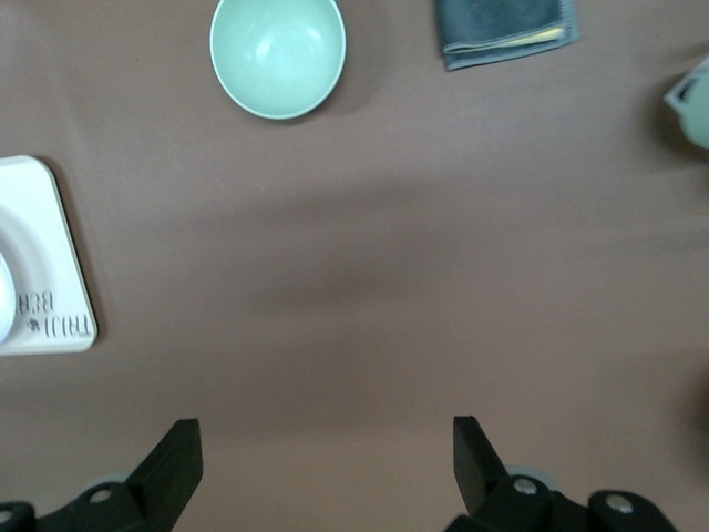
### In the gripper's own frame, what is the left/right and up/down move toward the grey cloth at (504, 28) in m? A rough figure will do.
It needs 0.16 metres to the right and 0.26 metres up.

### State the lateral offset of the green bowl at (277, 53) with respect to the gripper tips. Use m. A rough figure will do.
Probably 0.07 metres to the left.

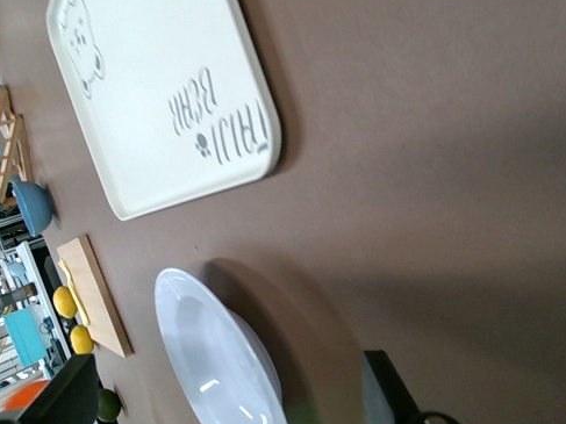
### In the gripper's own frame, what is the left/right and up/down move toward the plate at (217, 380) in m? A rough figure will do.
It needs 0.03 metres to the left and 0.17 metres down.

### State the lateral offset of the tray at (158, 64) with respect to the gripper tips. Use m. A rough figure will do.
Probably 0.07 metres to the left.

